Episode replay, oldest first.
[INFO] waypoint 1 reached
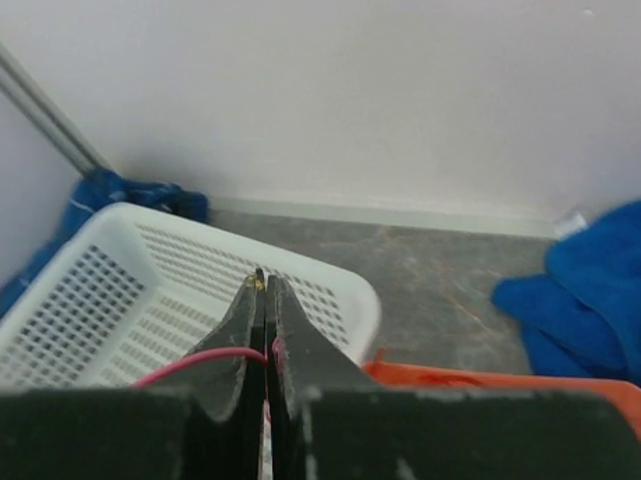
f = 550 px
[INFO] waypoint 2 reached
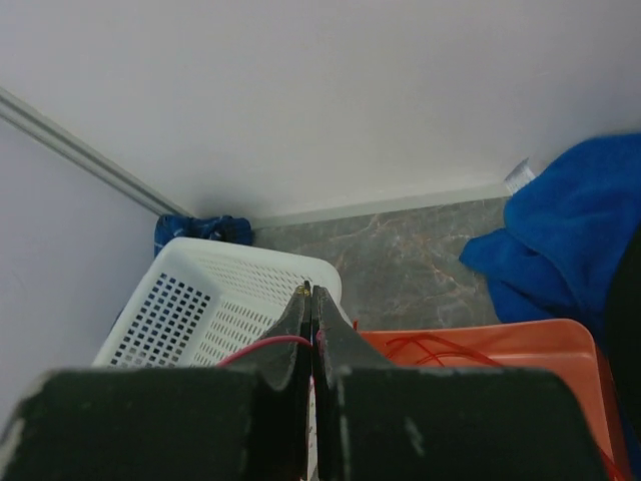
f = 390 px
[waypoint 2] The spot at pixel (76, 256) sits 62.6 cm from the camera.
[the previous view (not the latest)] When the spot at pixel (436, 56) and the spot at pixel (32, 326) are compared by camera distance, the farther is the spot at pixel (32, 326).
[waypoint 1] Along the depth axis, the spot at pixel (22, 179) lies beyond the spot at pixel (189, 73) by 14.7 cm.
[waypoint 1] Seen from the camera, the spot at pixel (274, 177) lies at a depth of 61.6 cm.
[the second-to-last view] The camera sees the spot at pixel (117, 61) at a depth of 54.3 cm.
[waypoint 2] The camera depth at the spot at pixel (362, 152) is 42.9 cm.
